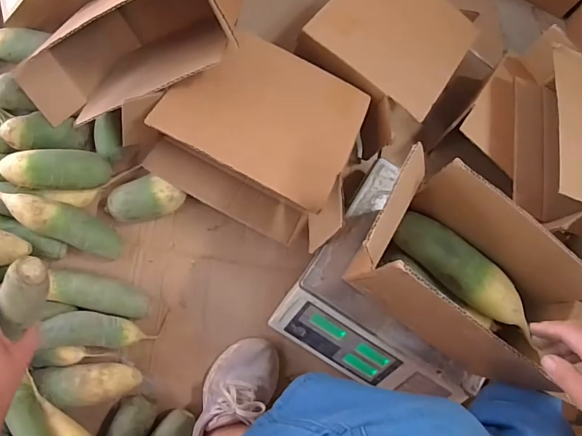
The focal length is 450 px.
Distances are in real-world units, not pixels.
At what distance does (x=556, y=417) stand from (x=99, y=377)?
56.9 centimetres

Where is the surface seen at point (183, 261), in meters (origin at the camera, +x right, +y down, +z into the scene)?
(-0.170, 0.069, 0.699)

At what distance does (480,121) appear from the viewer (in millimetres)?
688

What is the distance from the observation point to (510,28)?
3.152 feet

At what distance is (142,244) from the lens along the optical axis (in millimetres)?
696

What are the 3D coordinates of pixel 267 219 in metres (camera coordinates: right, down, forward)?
(-0.036, 0.003, 0.682)

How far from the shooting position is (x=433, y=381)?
25.47 inches

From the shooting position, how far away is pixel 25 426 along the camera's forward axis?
49.2cm

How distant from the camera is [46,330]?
57.1 centimetres

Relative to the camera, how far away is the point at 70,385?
56.3 centimetres

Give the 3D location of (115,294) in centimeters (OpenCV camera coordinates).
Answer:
(-25.7, 11.5, 62.3)

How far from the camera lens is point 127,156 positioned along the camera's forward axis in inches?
27.51

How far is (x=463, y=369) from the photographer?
2.051 ft
